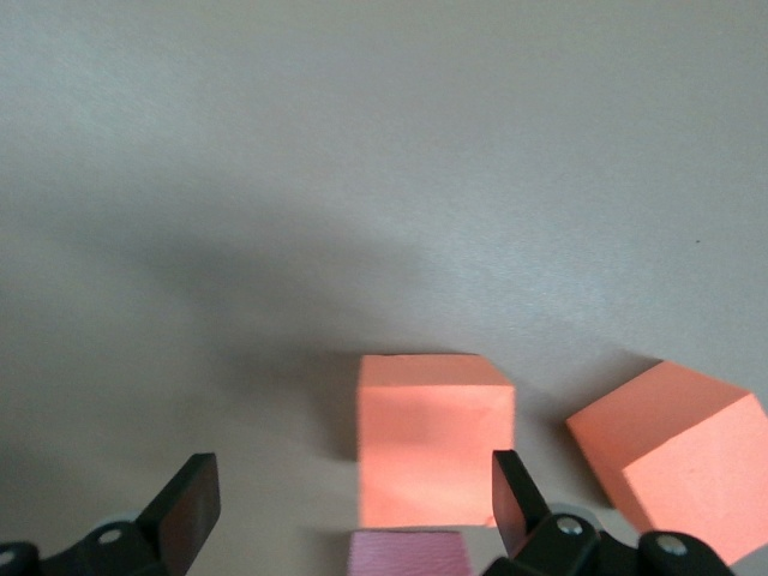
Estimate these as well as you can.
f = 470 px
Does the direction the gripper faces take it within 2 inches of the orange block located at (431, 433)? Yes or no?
yes
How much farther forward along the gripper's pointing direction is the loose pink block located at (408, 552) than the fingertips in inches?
2.3 inches forward.
